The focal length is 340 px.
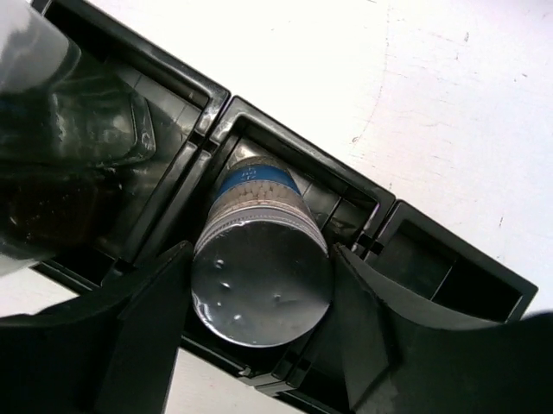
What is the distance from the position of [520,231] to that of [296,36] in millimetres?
267

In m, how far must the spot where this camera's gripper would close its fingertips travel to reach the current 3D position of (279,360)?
0.108

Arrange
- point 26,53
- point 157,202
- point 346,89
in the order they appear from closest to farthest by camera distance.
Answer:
1. point 26,53
2. point 157,202
3. point 346,89

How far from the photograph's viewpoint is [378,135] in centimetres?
29.1

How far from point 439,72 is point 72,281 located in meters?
0.334

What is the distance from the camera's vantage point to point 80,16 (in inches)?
7.41

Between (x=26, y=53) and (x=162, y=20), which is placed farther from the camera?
(x=162, y=20)

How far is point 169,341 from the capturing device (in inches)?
4.56

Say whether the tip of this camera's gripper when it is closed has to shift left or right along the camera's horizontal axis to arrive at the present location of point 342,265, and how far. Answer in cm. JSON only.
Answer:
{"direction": "right", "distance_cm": 3.0}

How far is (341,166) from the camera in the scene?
21.2 centimetres

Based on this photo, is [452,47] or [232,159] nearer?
[232,159]

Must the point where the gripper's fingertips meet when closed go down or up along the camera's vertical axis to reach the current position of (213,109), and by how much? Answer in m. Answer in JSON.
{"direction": "up", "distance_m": 0.077}

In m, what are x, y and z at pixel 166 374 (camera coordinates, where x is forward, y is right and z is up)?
(0.113, -0.037, -0.055)

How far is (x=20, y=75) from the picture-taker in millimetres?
123

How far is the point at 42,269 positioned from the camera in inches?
8.97

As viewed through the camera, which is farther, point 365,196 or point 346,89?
point 346,89

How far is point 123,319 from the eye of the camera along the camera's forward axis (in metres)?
0.081

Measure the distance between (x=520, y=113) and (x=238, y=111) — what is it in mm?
263

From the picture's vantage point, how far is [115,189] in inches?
10.18

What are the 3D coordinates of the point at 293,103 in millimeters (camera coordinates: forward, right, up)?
(282, 14, 91)

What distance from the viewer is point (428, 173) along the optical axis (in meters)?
0.298

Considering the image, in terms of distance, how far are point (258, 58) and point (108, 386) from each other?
26.2 centimetres

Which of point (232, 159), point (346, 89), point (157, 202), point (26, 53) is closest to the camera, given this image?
point (26, 53)

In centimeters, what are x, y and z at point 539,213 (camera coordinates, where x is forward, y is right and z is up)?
(31.0, 24.4, -0.1)

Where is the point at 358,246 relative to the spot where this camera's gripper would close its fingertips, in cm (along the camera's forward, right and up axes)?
(6.7, 5.8, -0.5)

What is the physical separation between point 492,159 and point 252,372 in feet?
0.897

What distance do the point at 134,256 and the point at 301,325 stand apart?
11.8cm
